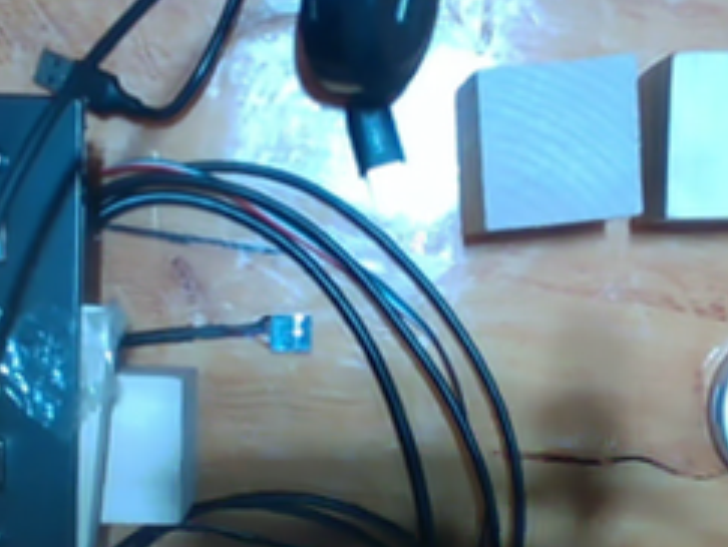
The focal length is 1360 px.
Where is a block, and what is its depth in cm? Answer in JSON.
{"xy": [549, 112], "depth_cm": 41.4}
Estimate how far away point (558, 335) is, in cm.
47.2
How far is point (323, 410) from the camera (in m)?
0.476
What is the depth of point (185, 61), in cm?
46.2
